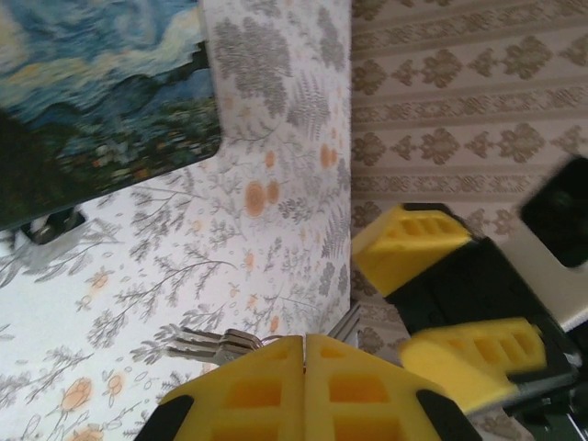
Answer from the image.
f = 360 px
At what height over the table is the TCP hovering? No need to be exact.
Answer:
The fingertips are 17 cm off the table.
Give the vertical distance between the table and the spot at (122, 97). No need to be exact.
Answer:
Relative to the table, the height of the spot at (122, 97) is 7 cm.
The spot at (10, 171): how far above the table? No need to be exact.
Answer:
The spot at (10, 171) is 7 cm above the table.
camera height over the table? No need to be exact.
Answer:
The camera is 21 cm above the table.
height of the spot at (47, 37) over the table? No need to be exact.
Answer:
Relative to the table, the height of the spot at (47, 37) is 8 cm.
